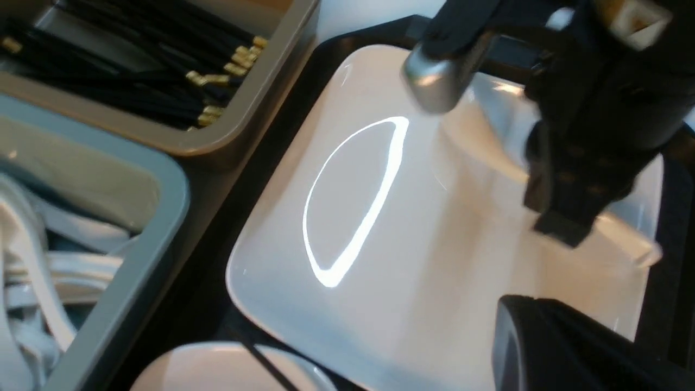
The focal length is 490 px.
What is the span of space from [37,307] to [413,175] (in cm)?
24.9

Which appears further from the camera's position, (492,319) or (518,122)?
(518,122)

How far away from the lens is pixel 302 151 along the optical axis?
0.352 metres

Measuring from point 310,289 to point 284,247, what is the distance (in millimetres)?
33

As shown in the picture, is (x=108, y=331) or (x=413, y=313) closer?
(x=108, y=331)

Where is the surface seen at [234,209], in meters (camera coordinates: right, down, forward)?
(-0.078, 0.005, 0.334)

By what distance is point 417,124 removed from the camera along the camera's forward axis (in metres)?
0.362

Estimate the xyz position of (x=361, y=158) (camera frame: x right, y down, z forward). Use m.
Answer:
(0.009, -0.031, 0.350)

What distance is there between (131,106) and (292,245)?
0.532 ft

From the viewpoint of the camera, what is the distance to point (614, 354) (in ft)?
0.295

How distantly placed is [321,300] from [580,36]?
20.0cm

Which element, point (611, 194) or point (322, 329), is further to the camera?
point (322, 329)

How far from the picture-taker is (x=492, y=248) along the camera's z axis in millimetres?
318

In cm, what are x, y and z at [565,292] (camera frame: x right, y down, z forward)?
(13.3, 5.6, 30.3)

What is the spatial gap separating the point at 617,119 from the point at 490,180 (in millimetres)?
125

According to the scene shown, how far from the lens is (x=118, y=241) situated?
32.5 centimetres

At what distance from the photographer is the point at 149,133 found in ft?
0.901

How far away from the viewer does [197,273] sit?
31.6cm

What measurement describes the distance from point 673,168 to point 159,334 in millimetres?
356

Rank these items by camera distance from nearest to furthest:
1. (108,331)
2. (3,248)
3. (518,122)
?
(108,331) → (3,248) → (518,122)

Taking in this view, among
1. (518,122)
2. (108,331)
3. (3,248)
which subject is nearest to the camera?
(108,331)

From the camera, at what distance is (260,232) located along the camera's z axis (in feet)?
1.058

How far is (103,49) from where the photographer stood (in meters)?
0.411
